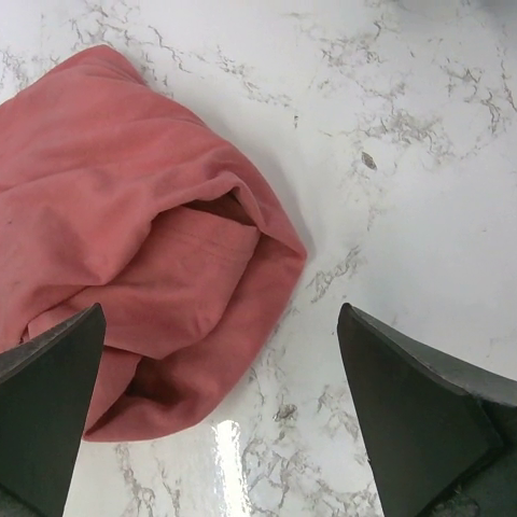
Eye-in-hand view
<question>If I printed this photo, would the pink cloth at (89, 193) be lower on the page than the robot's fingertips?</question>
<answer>No.</answer>
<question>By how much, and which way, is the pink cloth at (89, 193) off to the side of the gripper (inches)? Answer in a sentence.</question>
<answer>I need to move sideways to line up with the pink cloth at (89, 193), and the move is 3.0 inches to the left.</answer>
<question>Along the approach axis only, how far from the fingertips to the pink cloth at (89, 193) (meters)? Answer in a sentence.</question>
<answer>Ignoring sideways offset, the pink cloth at (89, 193) is ahead of the fingertips along the gripper's axis by 0.108 meters.</answer>
